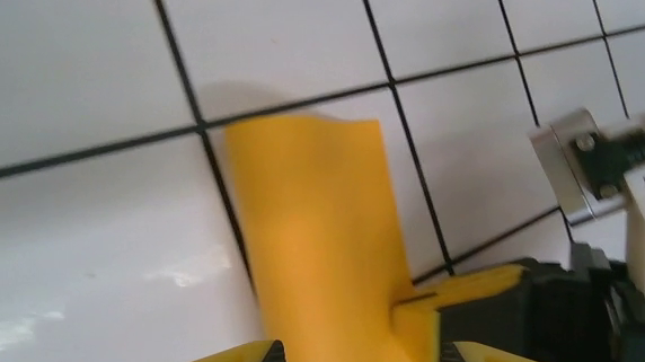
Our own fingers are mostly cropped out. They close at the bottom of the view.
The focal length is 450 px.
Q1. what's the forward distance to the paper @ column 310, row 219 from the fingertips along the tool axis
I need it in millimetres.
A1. Estimated 101mm.

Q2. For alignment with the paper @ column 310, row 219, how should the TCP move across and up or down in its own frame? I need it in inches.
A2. It's 0.9in to the left and 0.9in down.

